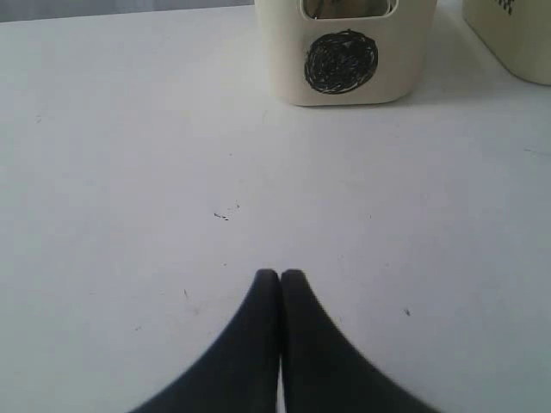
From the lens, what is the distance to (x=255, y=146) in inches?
15.15

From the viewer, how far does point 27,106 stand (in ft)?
1.501

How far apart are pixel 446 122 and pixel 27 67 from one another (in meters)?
0.493

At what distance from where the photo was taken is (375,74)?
395 millimetres

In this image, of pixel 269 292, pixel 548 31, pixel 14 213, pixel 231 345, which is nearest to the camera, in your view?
pixel 231 345

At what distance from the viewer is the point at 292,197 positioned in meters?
0.331

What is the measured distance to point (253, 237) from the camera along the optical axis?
30.1 cm

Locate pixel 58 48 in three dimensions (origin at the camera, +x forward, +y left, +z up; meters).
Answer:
(0.570, 0.287, 0.185)

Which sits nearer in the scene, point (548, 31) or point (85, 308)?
point (85, 308)

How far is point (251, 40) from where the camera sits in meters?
0.560

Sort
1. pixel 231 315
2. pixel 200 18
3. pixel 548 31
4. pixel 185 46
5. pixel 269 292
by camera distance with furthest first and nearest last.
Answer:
pixel 200 18 > pixel 185 46 > pixel 548 31 > pixel 231 315 > pixel 269 292

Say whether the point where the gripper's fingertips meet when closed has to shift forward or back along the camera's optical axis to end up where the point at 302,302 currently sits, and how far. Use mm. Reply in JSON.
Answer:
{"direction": "back", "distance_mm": 24}

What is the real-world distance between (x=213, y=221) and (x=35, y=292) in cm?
12.2

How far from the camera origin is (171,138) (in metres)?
0.400

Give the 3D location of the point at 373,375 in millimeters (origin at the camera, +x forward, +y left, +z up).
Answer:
(70, -16, -31)

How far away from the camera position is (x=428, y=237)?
29.4cm

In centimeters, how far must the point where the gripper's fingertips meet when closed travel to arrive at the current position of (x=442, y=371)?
15.0

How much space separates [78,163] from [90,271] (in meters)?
0.130

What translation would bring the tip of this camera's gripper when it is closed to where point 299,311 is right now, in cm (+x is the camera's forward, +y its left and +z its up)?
(-2.9, -0.4, 0.5)

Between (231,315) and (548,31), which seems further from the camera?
(548,31)

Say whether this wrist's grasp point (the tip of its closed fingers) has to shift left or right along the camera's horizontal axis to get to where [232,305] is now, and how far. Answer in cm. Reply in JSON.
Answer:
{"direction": "left", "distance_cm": 2.8}

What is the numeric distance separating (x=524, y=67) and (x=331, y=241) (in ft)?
0.980

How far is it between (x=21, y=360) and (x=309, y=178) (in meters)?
0.228

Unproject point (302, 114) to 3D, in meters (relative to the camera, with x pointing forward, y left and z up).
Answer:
(0.422, -0.028, 0.072)

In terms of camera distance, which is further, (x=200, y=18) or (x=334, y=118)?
(x=200, y=18)

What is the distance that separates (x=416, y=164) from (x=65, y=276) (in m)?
0.278

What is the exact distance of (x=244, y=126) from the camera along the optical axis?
0.411 meters
